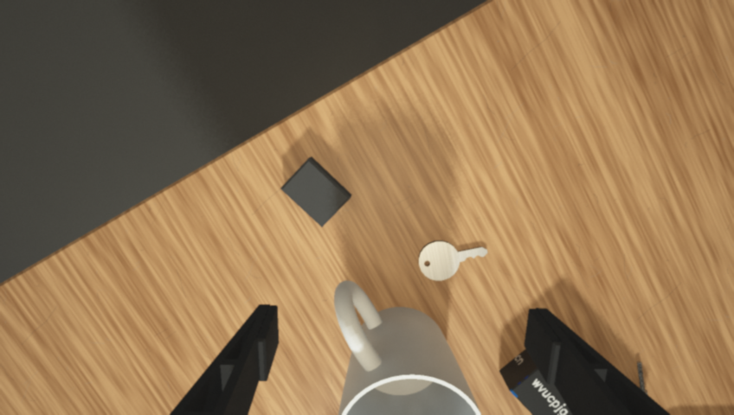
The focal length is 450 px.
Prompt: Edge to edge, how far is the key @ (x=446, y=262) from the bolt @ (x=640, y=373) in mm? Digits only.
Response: 128

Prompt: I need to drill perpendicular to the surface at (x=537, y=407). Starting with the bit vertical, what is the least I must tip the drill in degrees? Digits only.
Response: 0

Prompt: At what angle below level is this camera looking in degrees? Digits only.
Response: 80

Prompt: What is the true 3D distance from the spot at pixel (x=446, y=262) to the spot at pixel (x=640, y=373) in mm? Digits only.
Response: 153

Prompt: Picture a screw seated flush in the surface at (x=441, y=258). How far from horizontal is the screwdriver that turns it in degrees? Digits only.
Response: 90

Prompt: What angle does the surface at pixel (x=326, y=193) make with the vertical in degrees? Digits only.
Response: 90

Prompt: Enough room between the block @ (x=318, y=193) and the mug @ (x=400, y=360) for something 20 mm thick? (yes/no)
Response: yes

